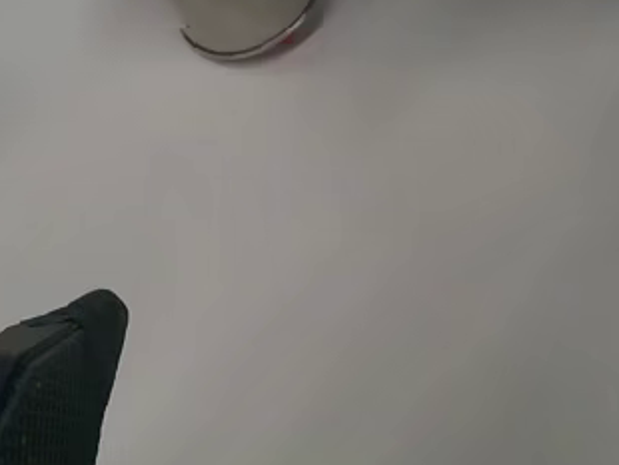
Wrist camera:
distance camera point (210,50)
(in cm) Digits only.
28.0
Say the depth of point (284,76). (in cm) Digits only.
27.2
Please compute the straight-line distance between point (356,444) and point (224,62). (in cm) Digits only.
14.6
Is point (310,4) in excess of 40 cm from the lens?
No.
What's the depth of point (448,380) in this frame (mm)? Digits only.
204
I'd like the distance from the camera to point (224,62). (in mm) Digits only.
278
